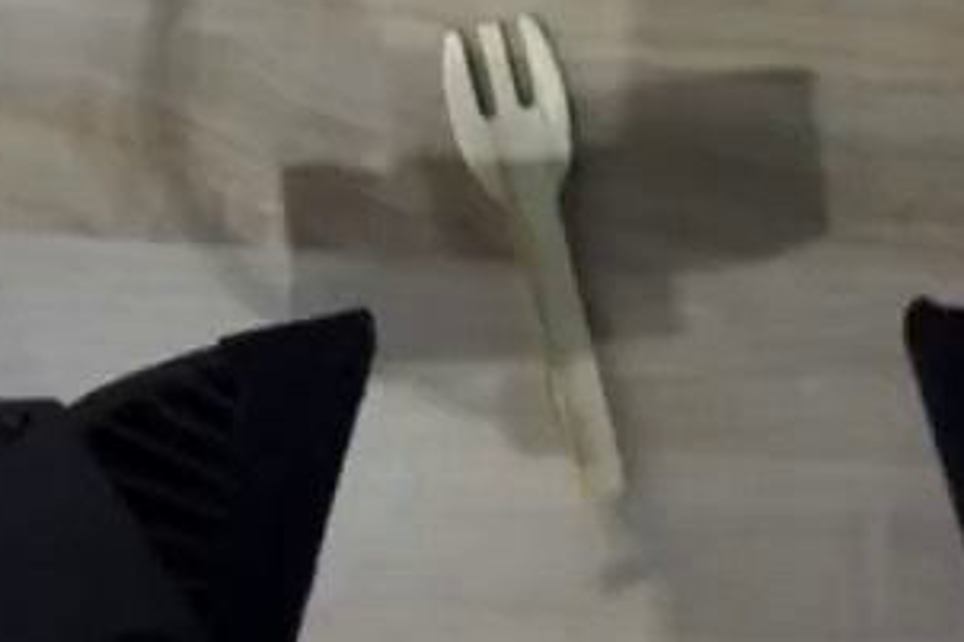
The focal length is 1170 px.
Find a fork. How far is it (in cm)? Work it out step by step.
Pixel: (541, 231)
Endpoints: (487, 24), (606, 498)
Size in the image = sqrt((606 - 487)^2 + (498 - 24)^2) = 489 px
Real size ≈ 11.4 cm
Depth = focal length * real size / size in the image = 1170 * 11.4 / 489 = 27.3 cm
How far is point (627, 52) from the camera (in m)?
0.254
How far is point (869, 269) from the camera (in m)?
0.273
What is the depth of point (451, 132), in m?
0.256
